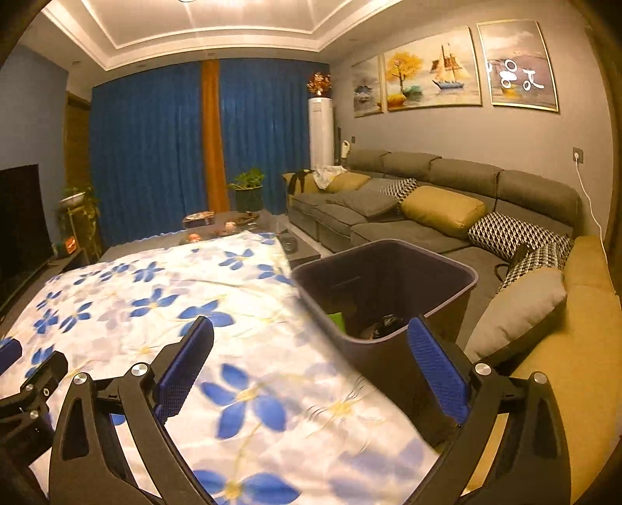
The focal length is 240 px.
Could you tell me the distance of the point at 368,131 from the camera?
8.734ft

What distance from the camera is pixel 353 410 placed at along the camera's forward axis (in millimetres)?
201

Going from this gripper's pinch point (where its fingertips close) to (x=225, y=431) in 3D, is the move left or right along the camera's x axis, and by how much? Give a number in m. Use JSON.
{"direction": "left", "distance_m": 0.083}

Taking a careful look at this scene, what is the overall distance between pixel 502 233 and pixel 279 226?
1417 mm

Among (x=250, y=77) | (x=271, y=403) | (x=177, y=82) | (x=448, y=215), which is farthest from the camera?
(x=250, y=77)

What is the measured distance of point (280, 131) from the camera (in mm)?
3075

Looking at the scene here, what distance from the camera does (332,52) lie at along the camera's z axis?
8.154 ft

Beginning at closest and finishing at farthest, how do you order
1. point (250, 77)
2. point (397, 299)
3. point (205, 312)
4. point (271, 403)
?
point (271, 403) < point (205, 312) < point (397, 299) < point (250, 77)

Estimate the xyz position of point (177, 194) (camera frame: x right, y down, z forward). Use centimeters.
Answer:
(-177.3, -79.3, 279.3)

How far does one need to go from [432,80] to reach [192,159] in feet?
9.670

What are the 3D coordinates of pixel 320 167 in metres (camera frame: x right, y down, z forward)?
(0.133, -1.080, 2.866)

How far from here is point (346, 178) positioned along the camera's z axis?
8.125 feet

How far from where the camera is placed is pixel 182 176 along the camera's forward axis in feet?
9.020

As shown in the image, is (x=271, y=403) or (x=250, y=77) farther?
(x=250, y=77)

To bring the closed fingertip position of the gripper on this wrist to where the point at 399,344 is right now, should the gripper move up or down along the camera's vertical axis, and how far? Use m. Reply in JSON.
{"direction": "down", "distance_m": 0.058}

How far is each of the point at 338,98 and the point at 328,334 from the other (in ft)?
12.013

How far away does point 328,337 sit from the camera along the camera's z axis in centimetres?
30.1

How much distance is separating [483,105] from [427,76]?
0.678 meters

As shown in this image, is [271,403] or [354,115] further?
[354,115]

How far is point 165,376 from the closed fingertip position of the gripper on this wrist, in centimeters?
8.3

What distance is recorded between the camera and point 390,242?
456 millimetres

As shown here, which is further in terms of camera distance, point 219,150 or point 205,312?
point 219,150

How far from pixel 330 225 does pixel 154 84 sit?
3.063 metres

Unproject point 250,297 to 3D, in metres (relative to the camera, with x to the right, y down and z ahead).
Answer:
(-0.102, 0.075, 0.403)

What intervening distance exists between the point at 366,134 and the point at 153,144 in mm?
2785

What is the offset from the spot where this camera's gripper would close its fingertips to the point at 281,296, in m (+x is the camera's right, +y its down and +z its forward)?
(-0.049, 0.035, 0.270)

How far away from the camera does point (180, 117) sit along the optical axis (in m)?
2.456
